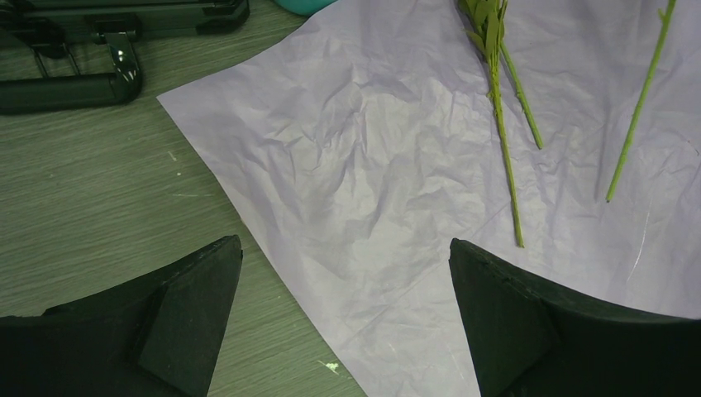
> gripper pushed 40cm where it points... still short of the black hard-shell carrying case at 45,25? Reply YES or NO.
NO
> gripper pushed 19cm where it points... still short of the thin green stem at 646,88? Reply YES or NO.
YES
> My fingers vs the thin green stem at 646,88: how far apart, left to right?
right 33.7cm
> Horizontal alignment with the black hard-shell carrying case at 45,25 requires moving which way, left or right?
left
